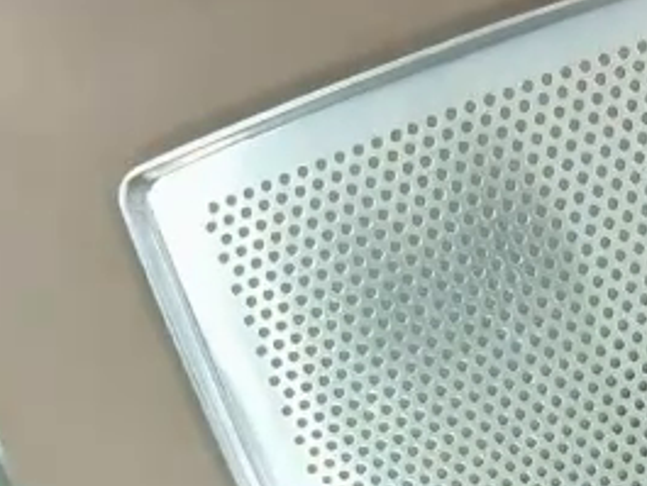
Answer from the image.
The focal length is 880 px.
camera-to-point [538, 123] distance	34 centimeters
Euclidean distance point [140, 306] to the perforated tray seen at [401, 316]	11 centimeters
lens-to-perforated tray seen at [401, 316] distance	36 centimeters
